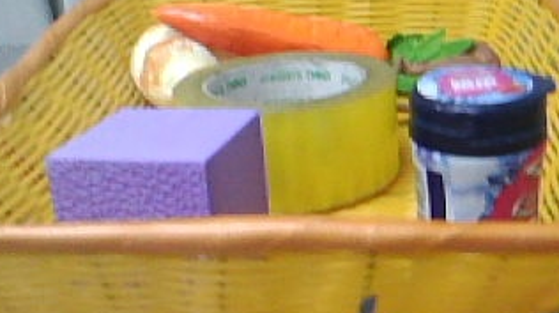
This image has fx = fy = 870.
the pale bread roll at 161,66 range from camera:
50.0 centimetres
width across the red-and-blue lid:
4.4 centimetres
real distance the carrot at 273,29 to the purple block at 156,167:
23.6 centimetres
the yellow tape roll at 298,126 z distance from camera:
38.1 centimetres
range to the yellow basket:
26.2 centimetres
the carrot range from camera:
51.3 centimetres
